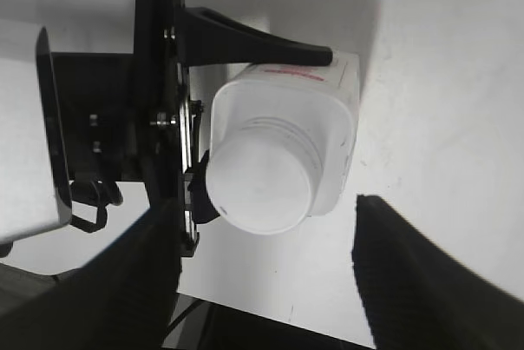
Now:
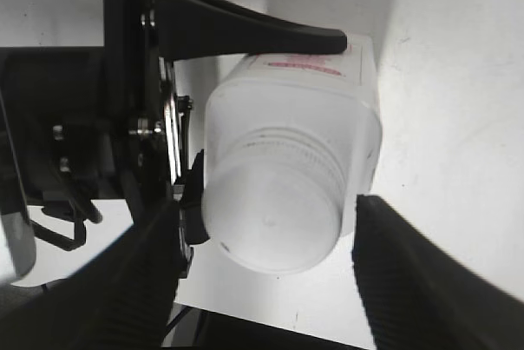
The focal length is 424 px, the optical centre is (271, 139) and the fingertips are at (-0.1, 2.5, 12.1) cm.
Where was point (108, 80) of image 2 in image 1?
[135, 79]
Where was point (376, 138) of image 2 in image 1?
[349, 130]
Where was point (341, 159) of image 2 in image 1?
[318, 144]
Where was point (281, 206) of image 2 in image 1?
[267, 176]
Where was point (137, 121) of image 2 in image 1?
[157, 114]
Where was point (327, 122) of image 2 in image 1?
[308, 115]
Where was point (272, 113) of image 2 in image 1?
[265, 107]
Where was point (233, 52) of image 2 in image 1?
[237, 61]
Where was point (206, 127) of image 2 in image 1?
[213, 119]
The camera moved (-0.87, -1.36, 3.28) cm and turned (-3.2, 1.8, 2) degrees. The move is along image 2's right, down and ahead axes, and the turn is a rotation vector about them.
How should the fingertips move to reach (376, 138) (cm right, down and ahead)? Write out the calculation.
In image 1: (349, 130)
Lens distortion: small
Corrected for the turn = (349, 130) rotated by (3.2, -1.8, -2) degrees = (335, 104)
Disparity in x = 335 - 376 = -41 px
Pixels from centre = 335 - 271 = 64 px
Depth = (focal length * move right - pixels from centre * move ahead) / disparity = (424 * (-0.87) - 64 * 3.28) / (-41) = (-368.88 - 209.92) / (-41) = -578.8 / (-41) = 14.1 cm
Right of the camera = (x - centre x) * depth / focal length = (376 - 271) * 14.1 / 424 = 3.5 cm
Down from the camera = (y - centre y) * depth / focal length = (138 - 139) * 14.1 / 424 = 0.0 cm
From the fingertips = (right, down, depth) - fingertips = (3.5, 0.0, 14.1) - (-0.1, 2.5, 12.1) = (3.6, -2.5, 2.0) cm
If I closed now, would that point be between the fingertips? no
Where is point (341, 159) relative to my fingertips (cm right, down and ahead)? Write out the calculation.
In image 1: (318, 144)
Lens distortion: small
Corrected for the turn = (318, 144) rotated by (3.2, -1.8, -2) degrees = (304, 119)
Disparity in y = 119 - 159 = -40 px
Pixels from centre = 119 - 139 = -20 px
Depth = (focal length * move down - pixels from centre * move ahead) / disparity = (424 * (-1.36) - (-20) * 3.28) / (-40) = (-576.64 - (-65.6)) / (-40) = -511.04 / (-40) = 12.8 cm
Right of the camera = (x - centre x) * depth / focal length = (341 - 271) * 12.8 / 424 = 2.1 cm
Down from the camera = (y - centre y) * depth / focal length = (159 - 139) * 12.8 / 424 = 0.6 cm
From the fingertips = (right, down, depth) - fingertips = (2.1, 0.6, 12.8) - (-0.1, 2.5, 12.1) = (2.2, -1.9, 0.7) cm
If I closed now, would that point be between the fingertips? maybe
